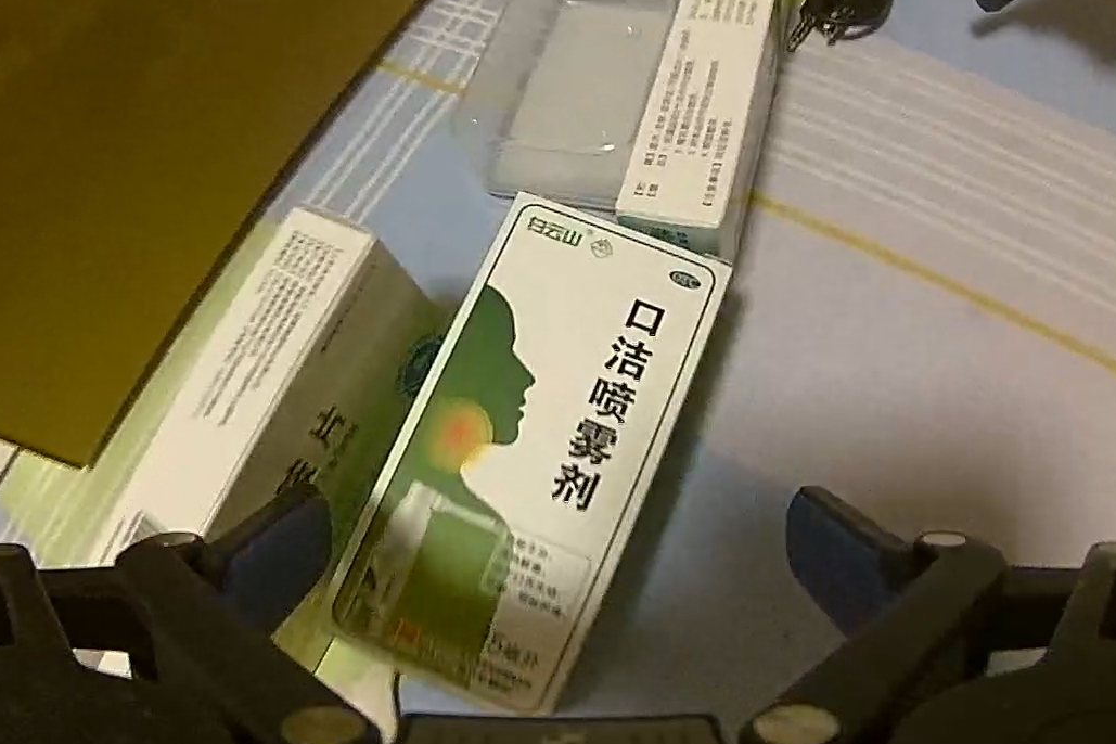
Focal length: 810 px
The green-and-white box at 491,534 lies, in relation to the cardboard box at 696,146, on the left side of it in the image.
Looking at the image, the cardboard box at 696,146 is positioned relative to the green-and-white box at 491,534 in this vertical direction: up.
